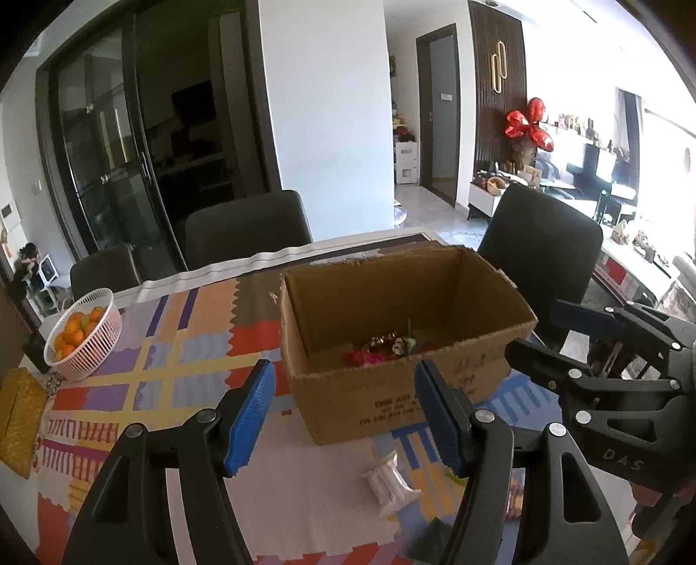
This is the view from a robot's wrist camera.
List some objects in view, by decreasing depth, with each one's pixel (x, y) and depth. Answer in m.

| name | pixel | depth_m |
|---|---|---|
| red balloon | [516, 119] | 1.647 |
| red balloon | [542, 140] | 1.595 |
| red balloon | [536, 108] | 1.584 |
| black chair | [247, 227] | 0.705 |
| black chair | [549, 249] | 0.575 |
| cardboard box | [452, 297] | 0.359 |
| white plastic packet | [392, 493] | 0.208 |

